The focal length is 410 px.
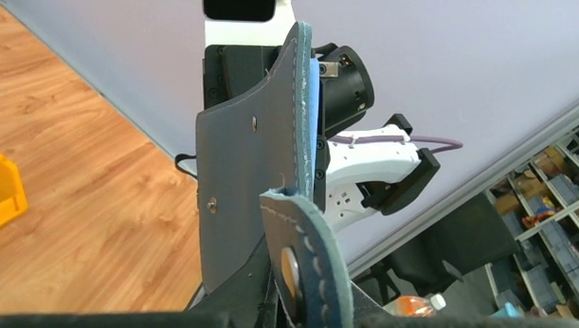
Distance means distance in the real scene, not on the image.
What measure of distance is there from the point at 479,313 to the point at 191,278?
4244 mm

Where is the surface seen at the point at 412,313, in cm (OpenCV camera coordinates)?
(27.4, 33.1, 88.3)

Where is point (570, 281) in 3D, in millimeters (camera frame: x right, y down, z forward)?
(3004, 1247, 4194)

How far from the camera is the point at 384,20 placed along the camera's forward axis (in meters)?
0.777

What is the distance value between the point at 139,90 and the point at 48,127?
0.254 m

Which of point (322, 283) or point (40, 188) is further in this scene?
point (40, 188)

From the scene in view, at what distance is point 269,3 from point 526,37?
680 mm

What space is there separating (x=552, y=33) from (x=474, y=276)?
4.628 metres

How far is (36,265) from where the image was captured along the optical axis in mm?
550

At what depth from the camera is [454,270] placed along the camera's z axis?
2356 mm

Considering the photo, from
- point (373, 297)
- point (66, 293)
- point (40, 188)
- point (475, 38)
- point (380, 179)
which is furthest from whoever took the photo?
point (373, 297)

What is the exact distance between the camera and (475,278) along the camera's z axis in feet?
15.531

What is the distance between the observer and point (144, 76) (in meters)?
0.922

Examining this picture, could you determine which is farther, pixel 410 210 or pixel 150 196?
pixel 410 210

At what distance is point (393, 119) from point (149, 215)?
0.468 m

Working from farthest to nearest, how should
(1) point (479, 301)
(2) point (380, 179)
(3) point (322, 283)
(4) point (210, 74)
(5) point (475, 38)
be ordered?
(1) point (479, 301)
(5) point (475, 38)
(2) point (380, 179)
(4) point (210, 74)
(3) point (322, 283)

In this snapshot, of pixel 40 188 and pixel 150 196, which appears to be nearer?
pixel 40 188

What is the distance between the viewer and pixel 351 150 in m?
0.448

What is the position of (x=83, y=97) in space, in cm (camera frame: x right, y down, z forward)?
(-41.2, -13.3, 83.3)

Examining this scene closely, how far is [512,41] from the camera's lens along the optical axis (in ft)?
2.447

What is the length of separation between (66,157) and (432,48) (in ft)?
2.257

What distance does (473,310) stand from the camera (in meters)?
4.054

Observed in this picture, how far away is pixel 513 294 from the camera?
460.0 cm
